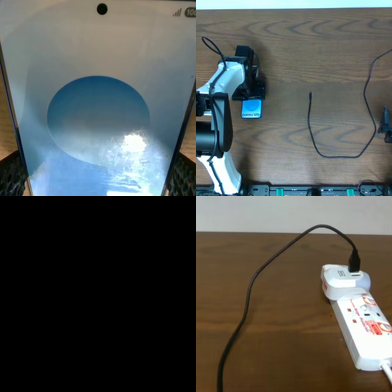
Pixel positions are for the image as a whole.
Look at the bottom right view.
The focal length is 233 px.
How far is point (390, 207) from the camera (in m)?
0.61
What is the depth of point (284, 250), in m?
0.50
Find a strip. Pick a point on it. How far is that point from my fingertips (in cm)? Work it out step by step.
Where the fingertips would meet: at (286, 352), depth ≈ 9.5 cm
Strip: at (364, 326), depth ≈ 29.8 cm
Ahead = object depth − fingertip depth = 29.8 − 9.5 = 20.3 cm
Right of the fingertips ≈ 10.0 cm
Down from the fingertips ≈ 4.2 cm
Distance = √(ahead² + right² + down²) = √(20.3² + 10.0² + 4.2²) = 23.0 cm
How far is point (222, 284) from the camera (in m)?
0.41
